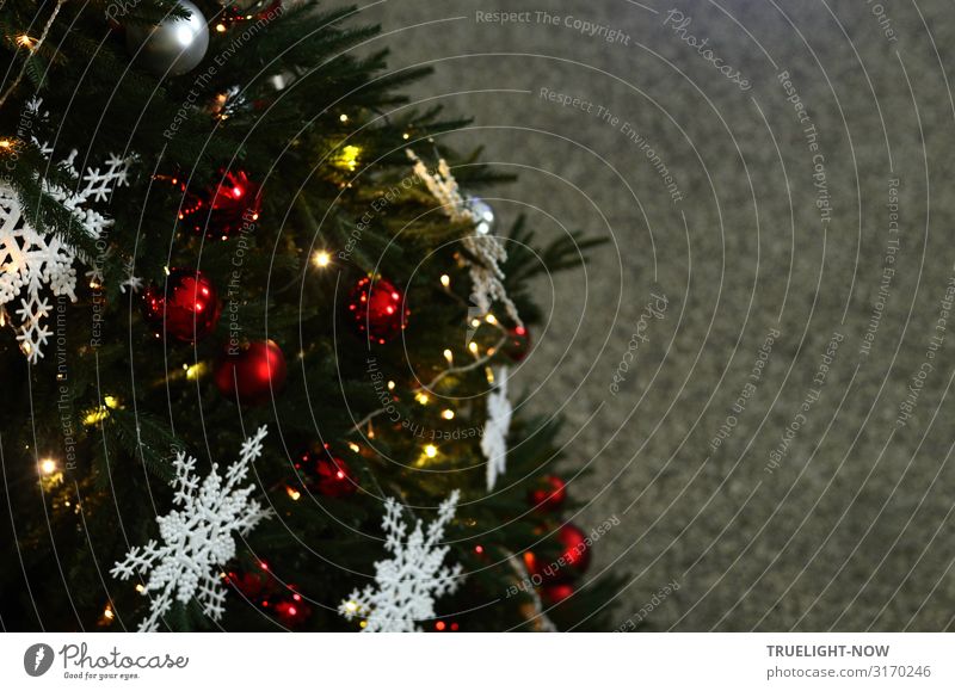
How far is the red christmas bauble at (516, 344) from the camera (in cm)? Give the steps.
Edges: (520, 326), (514, 363)
Real size ≈ 3.9 cm
Size in pixels = √((520 − 514)² + (363 − 326)²) = 37 px
Focal length ≈ 2740 px
Distance = focal length × real size / size in pixels = 2740 × 3.9 / 37 = 288.8 cm
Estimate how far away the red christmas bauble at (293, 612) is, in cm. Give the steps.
Edges: (279, 598), (304, 623)
Real size ≈ 3.4 cm
Size in pixels = √((304 − 279)² + (623 − 598)²) = 35 px
Distance = focal length × real size / size in pixels = 2740 × 3.4 / 35 = 266.2 cm
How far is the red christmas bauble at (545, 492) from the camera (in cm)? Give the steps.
Edges: (530, 493), (566, 493)
Real size ≈ 4.0 cm
Size in pixels = 566 − 530 = 36 px
Distance = focal length × real size / size in pixels = 2740 × 4.0 / 36 = 304.4 cm
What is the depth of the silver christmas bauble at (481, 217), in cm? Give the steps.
Edges: (476, 197), (486, 234)
Real size ≈ 3.8 cm
Size in pixels = √((486 − 476)² + (234 − 197)²) = 38 px
Distance = focal length × real size / size in pixels = 2740 × 3.8 / 38 = 274.0 cm
